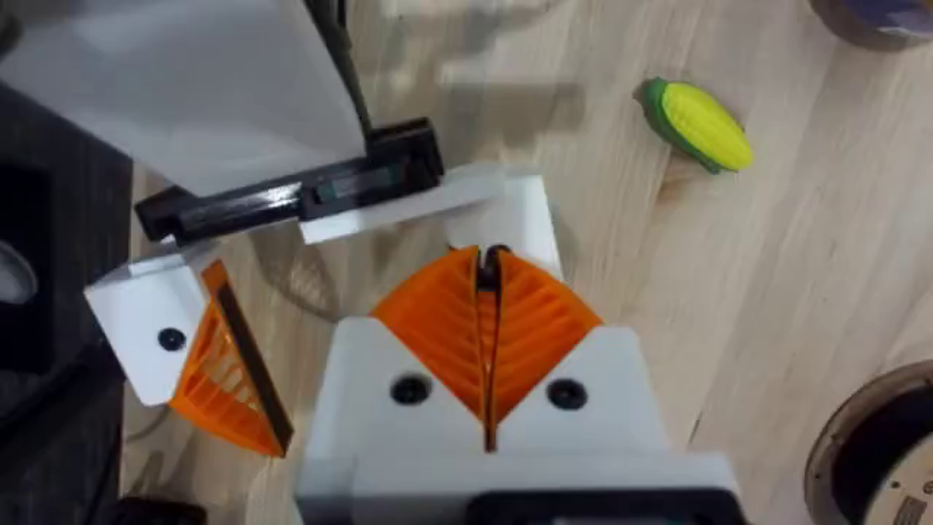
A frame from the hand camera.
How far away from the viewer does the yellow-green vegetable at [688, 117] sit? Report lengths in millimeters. 341mm
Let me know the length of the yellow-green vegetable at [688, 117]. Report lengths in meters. 0.089m
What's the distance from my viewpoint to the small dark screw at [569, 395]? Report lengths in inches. 5.3in
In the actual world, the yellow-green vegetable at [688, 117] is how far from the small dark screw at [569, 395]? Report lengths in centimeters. 26.5cm
